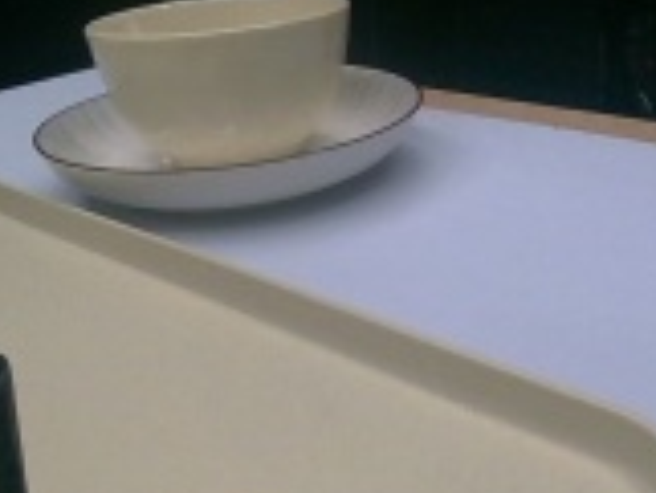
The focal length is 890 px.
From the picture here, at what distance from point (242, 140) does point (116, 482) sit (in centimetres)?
20.4

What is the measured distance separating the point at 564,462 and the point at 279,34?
228mm

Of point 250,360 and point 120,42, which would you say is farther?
point 120,42

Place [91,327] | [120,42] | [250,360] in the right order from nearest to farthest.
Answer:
[250,360] → [91,327] → [120,42]

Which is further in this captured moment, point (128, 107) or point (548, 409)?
point (128, 107)

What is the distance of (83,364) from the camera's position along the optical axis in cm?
26.9

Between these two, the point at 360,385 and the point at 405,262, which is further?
the point at 405,262

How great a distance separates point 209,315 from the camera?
29.0 cm

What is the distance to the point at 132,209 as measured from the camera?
0.39 m

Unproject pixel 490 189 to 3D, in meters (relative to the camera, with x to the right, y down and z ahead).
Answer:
(0.069, -0.023, 0.373)

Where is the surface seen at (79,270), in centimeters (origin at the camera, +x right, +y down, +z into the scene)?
(-9.2, 1.0, 33.3)

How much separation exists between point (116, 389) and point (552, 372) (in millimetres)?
124

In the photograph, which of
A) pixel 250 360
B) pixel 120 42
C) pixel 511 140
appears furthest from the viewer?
pixel 511 140

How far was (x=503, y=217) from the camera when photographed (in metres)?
0.34

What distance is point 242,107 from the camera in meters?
0.38

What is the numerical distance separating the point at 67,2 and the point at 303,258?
65.3 centimetres

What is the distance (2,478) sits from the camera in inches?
3.29

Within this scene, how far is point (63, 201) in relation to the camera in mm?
409

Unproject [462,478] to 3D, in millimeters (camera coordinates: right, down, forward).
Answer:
(31, 54, 201)

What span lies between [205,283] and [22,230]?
0.381 ft

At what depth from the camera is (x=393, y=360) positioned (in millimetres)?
244

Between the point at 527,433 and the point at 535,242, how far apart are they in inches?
4.78

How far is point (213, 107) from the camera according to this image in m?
0.38
